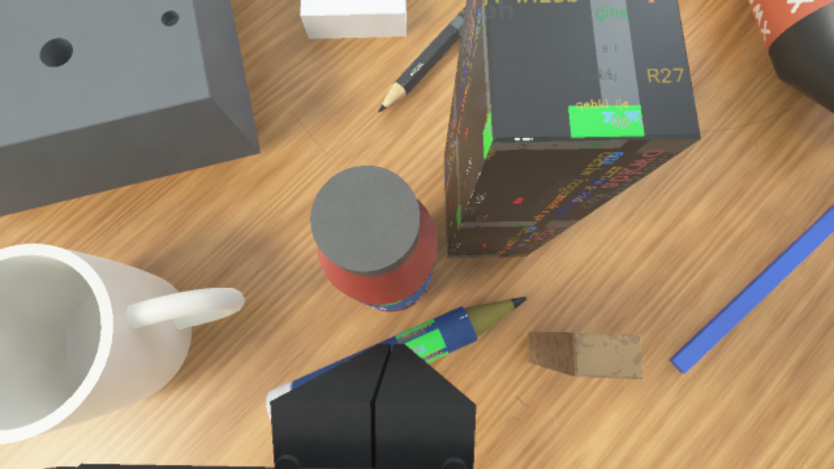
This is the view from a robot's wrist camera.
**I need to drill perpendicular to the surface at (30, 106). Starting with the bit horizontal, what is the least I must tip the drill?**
90 degrees

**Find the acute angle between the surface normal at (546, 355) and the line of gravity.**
90 degrees

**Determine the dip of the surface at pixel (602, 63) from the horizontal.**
0 degrees

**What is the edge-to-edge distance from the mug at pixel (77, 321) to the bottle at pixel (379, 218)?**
4 cm

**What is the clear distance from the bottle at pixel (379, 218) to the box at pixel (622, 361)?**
6 cm

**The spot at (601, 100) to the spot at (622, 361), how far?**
10 cm

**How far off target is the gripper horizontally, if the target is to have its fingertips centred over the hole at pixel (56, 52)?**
20 cm

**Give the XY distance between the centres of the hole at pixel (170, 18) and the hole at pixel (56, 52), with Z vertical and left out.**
5 cm

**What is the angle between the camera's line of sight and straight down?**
12 degrees

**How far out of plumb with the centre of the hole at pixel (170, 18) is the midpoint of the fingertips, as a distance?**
18 cm

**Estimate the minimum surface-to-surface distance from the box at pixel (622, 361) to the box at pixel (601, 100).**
4 cm

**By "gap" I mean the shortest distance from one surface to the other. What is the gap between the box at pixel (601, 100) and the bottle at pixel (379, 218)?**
1 cm

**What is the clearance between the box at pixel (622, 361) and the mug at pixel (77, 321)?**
14 cm

